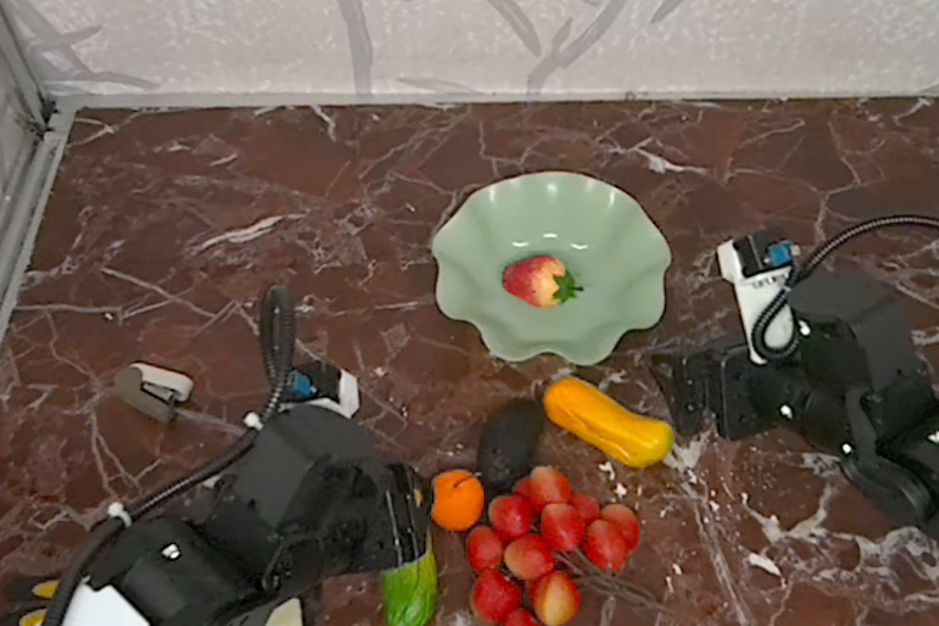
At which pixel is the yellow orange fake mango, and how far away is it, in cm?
(639, 442), 92.4 cm
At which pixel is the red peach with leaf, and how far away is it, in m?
(543, 283), 1.030 m
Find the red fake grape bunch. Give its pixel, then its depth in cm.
(536, 543), 83.8 cm
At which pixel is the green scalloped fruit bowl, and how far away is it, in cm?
(603, 239), 108.3 cm
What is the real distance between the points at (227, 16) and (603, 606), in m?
0.74
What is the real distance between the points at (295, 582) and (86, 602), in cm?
13.3
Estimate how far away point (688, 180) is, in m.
1.17
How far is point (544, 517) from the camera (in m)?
0.84
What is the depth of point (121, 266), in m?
1.10
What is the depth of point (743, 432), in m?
0.76
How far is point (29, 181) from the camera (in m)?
1.21
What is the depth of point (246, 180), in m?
1.17
